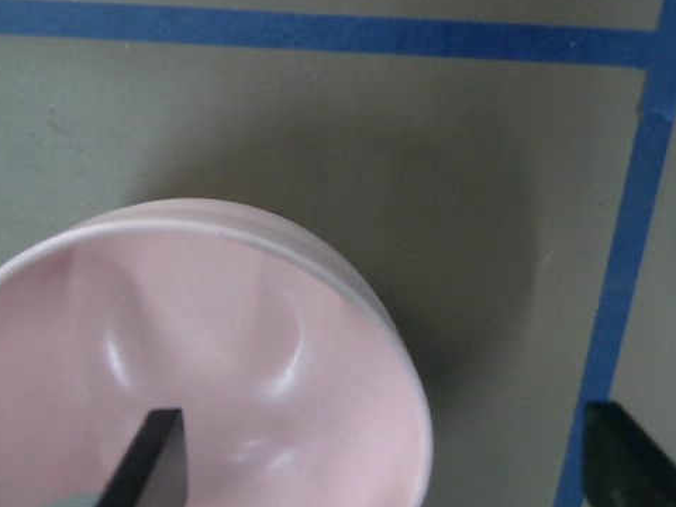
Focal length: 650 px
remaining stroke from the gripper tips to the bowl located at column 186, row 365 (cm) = 4.8
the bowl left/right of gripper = left
